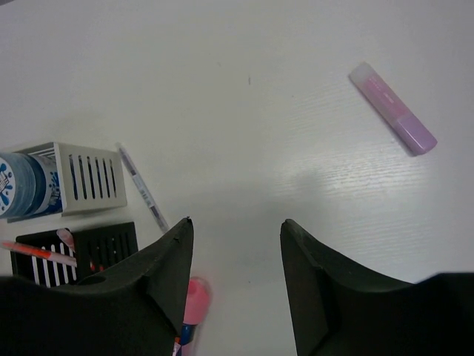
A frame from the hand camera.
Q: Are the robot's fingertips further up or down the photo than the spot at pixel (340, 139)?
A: Down.
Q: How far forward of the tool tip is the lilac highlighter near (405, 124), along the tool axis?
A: About 16.1 centimeters.
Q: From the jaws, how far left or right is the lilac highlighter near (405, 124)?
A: 17.5 centimeters right.
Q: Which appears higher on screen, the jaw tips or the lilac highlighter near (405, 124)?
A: The lilac highlighter near (405, 124).
